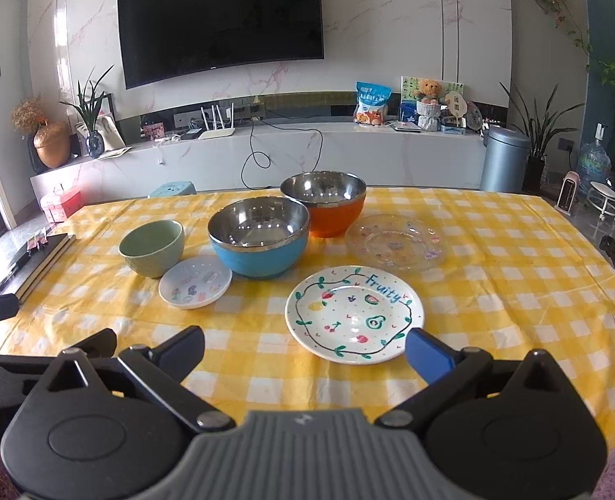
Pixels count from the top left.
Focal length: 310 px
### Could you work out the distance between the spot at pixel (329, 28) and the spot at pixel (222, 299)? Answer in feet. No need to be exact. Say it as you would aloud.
Five feet.

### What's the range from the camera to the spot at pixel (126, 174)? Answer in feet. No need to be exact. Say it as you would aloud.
Five feet.

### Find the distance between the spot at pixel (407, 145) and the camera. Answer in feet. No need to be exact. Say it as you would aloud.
Five feet.

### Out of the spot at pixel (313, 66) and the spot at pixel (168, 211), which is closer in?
The spot at pixel (168, 211).

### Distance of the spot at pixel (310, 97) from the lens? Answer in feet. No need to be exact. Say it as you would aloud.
Five feet.

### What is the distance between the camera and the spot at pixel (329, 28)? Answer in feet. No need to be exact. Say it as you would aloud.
Five feet.

